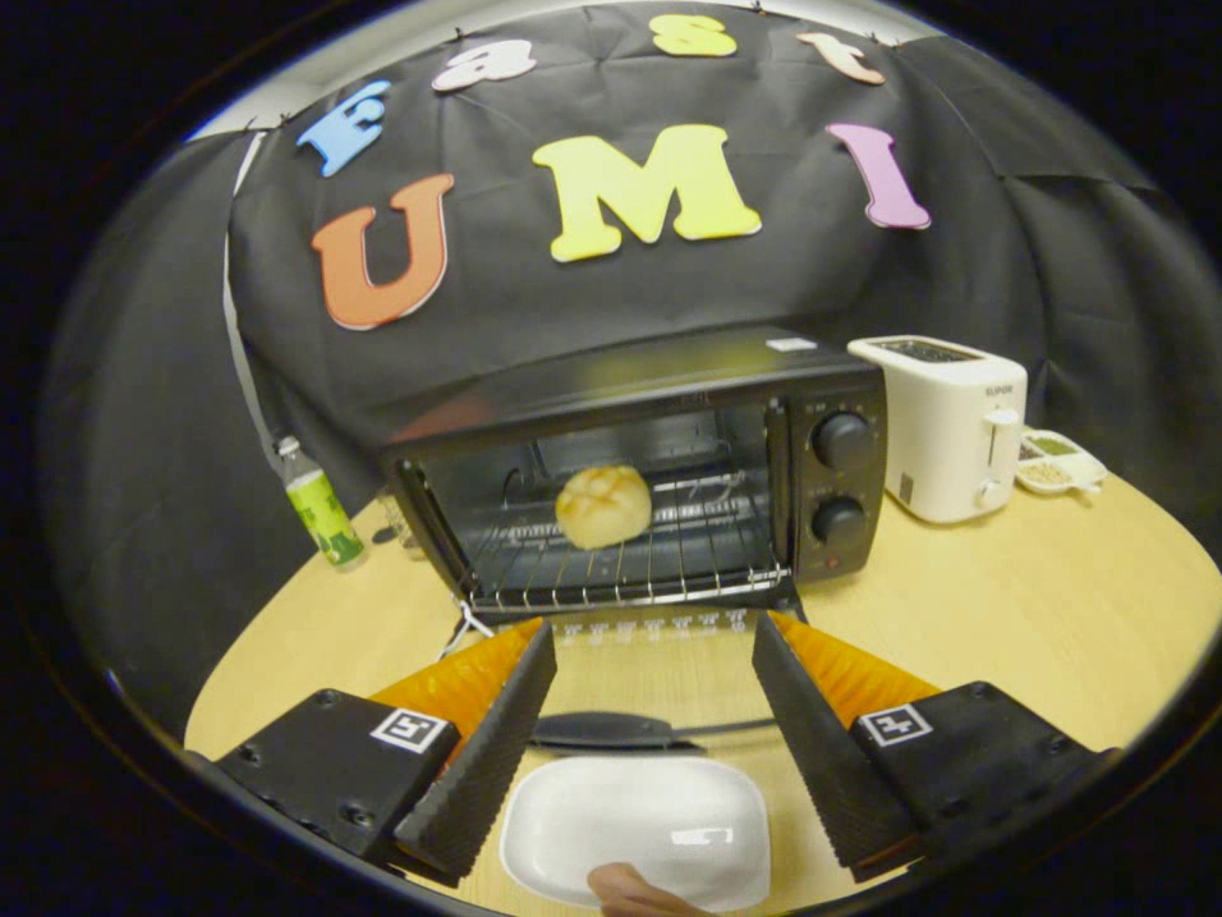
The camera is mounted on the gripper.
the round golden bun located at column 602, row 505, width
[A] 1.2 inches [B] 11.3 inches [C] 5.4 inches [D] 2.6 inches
D
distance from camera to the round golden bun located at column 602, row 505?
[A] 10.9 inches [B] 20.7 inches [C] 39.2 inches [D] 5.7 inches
A
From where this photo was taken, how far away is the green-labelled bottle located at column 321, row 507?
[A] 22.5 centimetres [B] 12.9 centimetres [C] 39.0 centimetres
C
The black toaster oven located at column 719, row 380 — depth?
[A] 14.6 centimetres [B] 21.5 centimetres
B
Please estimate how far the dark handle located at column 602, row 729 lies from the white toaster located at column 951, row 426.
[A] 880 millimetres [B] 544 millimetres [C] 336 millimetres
C
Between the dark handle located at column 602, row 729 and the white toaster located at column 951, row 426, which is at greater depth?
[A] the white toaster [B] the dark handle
A
